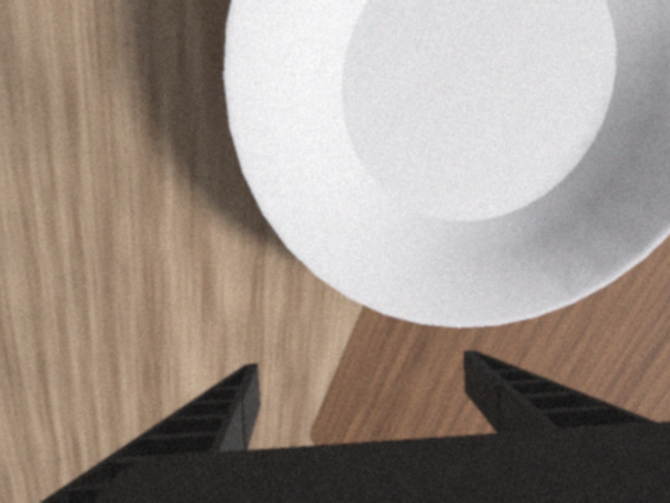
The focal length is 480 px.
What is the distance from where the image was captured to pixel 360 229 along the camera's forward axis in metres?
0.205

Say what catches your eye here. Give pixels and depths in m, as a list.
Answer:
- plate (483, 140): 0.202 m

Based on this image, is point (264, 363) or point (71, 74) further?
point (264, 363)

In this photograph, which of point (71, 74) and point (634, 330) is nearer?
point (71, 74)

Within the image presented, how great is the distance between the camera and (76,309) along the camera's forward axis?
22.6cm

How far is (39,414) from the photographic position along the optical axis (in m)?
0.246

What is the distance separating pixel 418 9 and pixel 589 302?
162 millimetres

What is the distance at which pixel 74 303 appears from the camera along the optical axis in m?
0.225

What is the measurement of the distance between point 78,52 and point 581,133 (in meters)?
0.206

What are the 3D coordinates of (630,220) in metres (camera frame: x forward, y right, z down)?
(0.203, 0.126, -0.013)

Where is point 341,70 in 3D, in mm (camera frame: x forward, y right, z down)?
(189, 3, -71)

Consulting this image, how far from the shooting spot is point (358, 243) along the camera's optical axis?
204 millimetres

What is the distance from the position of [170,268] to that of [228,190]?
0.153 feet

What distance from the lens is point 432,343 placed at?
24.2 centimetres

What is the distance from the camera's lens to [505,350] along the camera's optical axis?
0.807 feet

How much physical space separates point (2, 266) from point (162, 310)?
0.236ft

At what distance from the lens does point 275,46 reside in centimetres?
17.3
